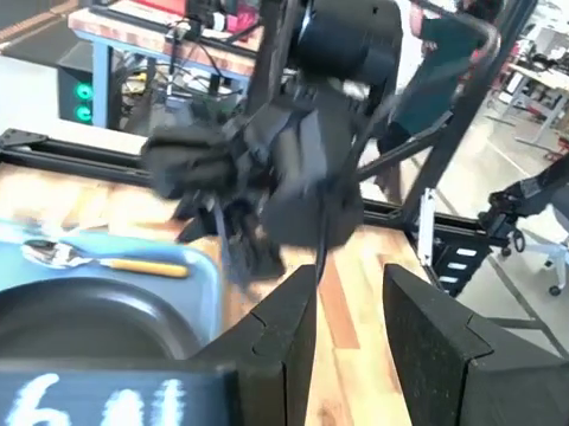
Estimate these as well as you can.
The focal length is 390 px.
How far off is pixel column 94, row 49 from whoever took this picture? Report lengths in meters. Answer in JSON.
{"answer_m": 1.531}
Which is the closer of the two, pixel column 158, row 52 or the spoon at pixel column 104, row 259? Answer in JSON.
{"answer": "spoon at pixel column 104, row 259"}
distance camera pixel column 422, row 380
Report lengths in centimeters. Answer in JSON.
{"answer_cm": 7.4}
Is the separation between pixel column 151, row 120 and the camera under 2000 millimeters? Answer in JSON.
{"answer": false}
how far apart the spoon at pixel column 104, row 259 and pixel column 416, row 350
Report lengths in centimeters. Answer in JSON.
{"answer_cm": 52.1}
